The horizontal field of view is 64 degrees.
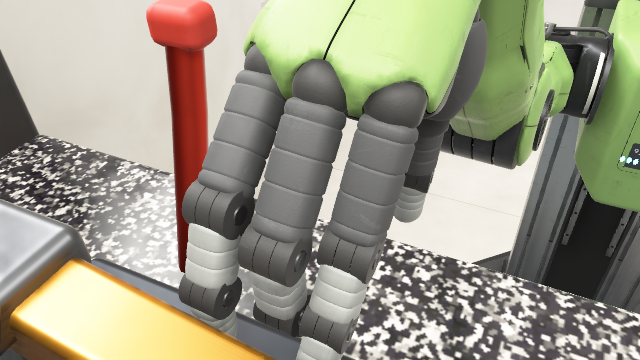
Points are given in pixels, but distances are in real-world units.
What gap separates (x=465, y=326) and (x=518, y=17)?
0.688 ft

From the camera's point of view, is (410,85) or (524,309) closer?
(410,85)

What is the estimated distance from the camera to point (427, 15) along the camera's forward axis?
14.0cm

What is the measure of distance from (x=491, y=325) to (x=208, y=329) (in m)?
0.278

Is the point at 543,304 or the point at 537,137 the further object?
the point at 537,137

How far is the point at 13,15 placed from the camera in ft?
4.007

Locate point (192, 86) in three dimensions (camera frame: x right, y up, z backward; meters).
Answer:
(-0.074, 0.054, -0.295)

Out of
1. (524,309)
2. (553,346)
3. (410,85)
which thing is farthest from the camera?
(524,309)

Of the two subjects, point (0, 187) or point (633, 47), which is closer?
point (0, 187)

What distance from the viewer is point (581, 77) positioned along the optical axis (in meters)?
0.682

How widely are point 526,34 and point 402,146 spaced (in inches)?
8.29

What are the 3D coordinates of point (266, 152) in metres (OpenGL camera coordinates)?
(-0.016, 0.008, -0.149)

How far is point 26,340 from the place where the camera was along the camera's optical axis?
0.446ft

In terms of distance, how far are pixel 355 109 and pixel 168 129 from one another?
180.4cm

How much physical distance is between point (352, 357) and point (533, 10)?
0.246 meters

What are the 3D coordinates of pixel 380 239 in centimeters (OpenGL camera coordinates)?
(1.7, -1.7, -14.5)

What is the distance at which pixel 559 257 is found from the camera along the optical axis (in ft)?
3.507

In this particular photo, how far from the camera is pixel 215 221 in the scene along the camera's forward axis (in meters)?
0.142

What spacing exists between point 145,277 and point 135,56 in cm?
138.8

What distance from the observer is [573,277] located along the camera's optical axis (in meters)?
1.084

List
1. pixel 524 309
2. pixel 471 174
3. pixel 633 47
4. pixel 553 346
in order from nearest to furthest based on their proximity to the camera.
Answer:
pixel 553 346
pixel 524 309
pixel 633 47
pixel 471 174

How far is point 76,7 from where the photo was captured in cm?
137.3

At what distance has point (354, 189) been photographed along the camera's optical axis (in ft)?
0.460
